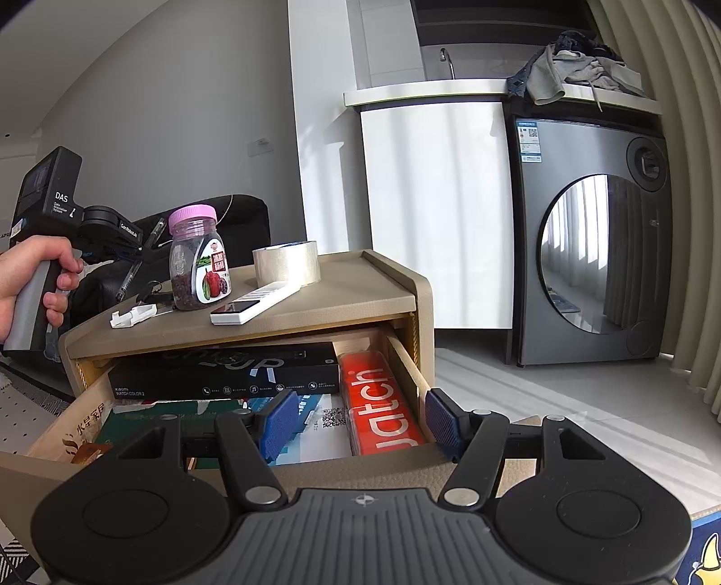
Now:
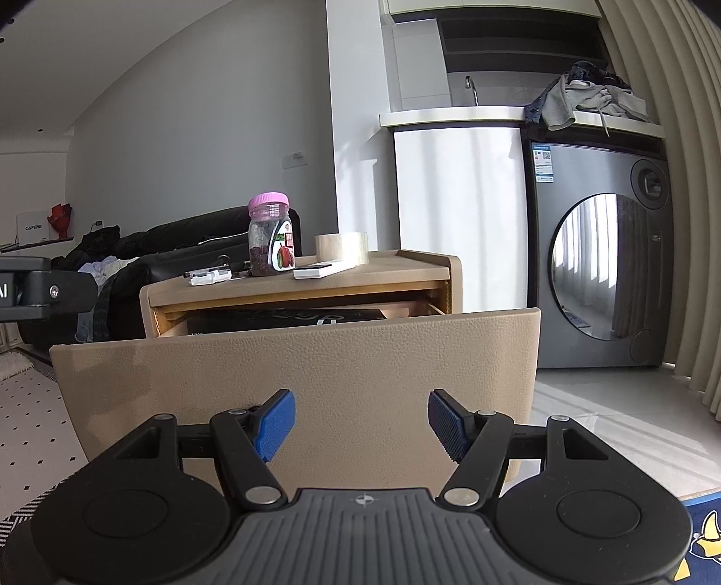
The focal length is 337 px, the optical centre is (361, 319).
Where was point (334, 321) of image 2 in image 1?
[271, 369]
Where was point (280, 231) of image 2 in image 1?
[205, 253]
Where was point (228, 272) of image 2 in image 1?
[151, 308]
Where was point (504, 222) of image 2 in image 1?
[485, 207]
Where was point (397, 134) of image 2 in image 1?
[364, 113]
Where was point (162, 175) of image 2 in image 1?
[127, 170]
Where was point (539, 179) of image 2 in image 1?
[525, 159]
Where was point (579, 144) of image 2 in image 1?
[569, 119]
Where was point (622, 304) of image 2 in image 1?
[615, 291]
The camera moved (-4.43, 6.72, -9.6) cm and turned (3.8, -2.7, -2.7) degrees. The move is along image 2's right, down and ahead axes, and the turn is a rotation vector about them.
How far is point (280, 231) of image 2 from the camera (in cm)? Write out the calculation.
Match in image 1: (205, 253)
Lens distortion: too large to triangulate
Depth ≈ 47.0 cm
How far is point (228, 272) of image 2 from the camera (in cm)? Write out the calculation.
Match in image 1: (151, 308)
Lens distortion: too large to triangulate
Depth ≈ 47.5 cm
